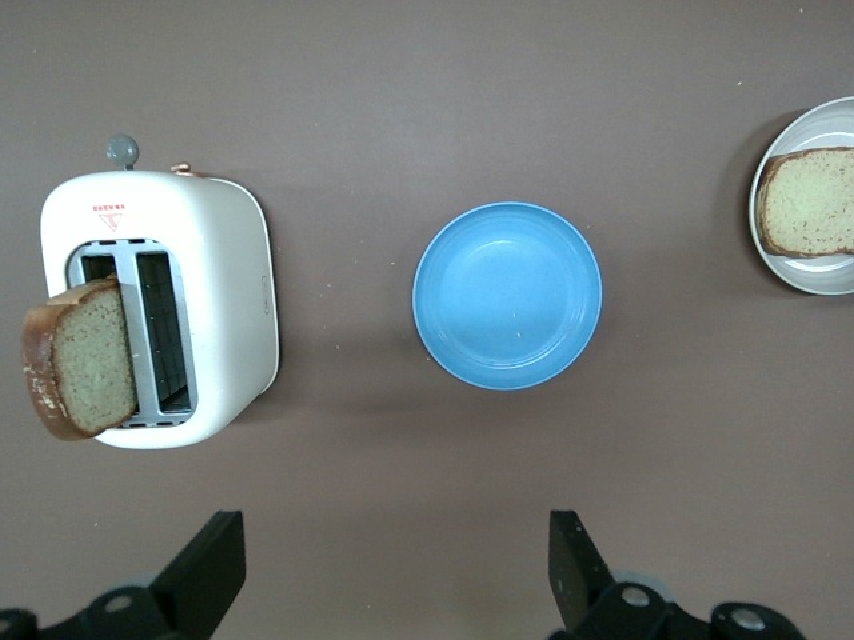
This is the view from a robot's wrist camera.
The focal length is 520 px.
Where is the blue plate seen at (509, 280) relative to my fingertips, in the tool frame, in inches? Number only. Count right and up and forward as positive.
4, 3, 16
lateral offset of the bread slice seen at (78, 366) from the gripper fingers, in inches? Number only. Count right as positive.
-9
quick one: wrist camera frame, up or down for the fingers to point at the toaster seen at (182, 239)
up
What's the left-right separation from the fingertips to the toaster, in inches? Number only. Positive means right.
-7
